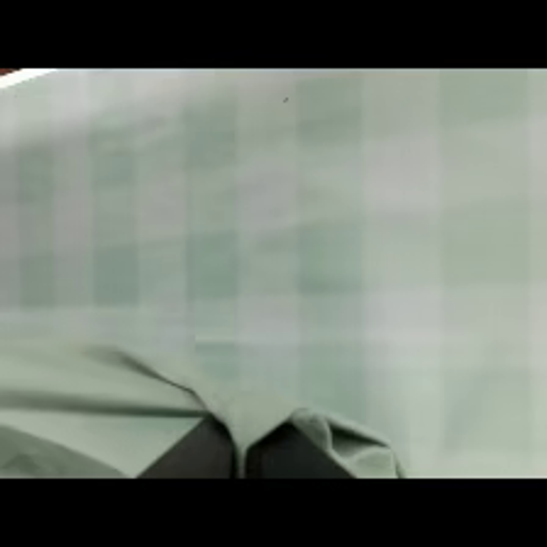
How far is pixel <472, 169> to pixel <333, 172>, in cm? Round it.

7 cm

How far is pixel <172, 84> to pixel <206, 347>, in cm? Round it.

17 cm

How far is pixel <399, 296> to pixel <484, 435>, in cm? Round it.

8 cm

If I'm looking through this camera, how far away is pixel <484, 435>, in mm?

273 mm

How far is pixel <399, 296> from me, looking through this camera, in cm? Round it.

29 cm

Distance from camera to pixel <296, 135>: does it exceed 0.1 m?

yes

